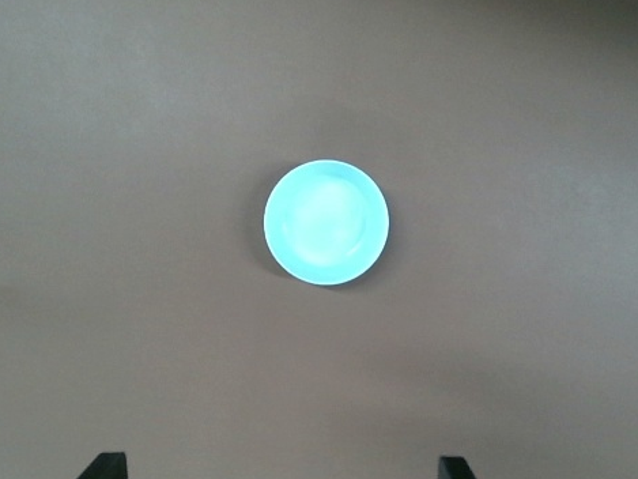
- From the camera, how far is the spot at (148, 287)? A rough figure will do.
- 55 cm.
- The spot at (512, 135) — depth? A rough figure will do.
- 55 cm.
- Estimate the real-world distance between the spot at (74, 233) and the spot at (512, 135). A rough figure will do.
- 46 cm.
